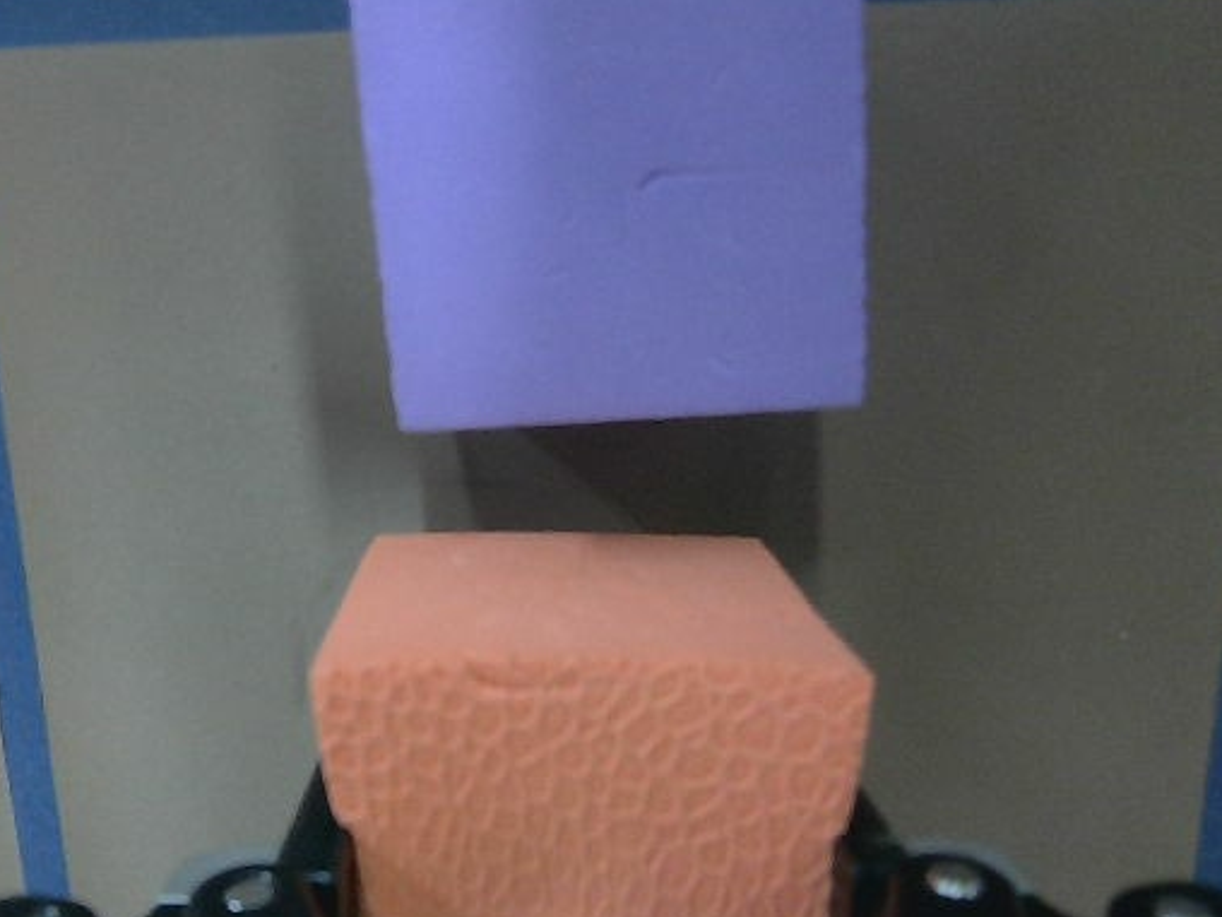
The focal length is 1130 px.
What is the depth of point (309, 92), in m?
0.195
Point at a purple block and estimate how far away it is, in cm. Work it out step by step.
Pixel: (619, 174)
Edges: (371, 187), (866, 160)
Size in pixels = √((866 - 371)² + (187 - 160)²) = 496 px
True size ≈ 6.0 cm
Depth = focal length · true size / size in pixels = 1130 · 6.0 / 496 = 13.7 cm
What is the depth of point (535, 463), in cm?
20.8
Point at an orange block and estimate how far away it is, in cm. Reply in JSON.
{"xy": [595, 773], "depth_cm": 12.4}
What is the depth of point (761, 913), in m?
0.127
